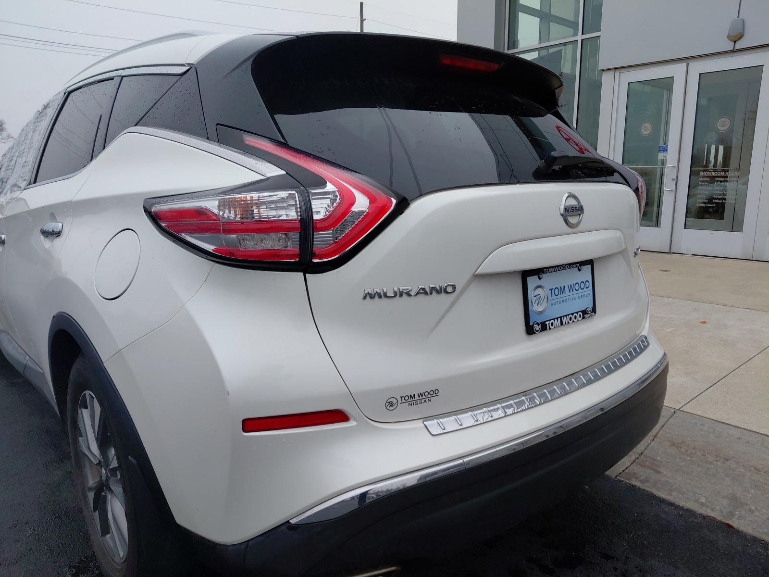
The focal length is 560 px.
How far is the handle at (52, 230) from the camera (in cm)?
164.7
